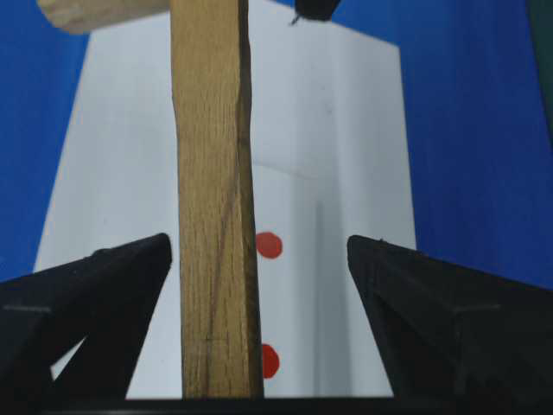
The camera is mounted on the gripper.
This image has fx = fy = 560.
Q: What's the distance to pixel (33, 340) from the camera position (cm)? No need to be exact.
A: I'd say 8 centimetres.
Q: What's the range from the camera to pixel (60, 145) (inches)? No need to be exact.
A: It's about 12 inches away.
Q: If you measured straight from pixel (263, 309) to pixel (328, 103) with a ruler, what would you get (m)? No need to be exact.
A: They're about 0.17 metres apart.
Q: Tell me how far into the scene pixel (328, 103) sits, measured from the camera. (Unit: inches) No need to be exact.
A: Depth: 15 inches.
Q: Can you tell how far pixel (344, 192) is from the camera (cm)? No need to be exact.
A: That's 37 centimetres.
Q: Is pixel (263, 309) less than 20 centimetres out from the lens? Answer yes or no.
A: no
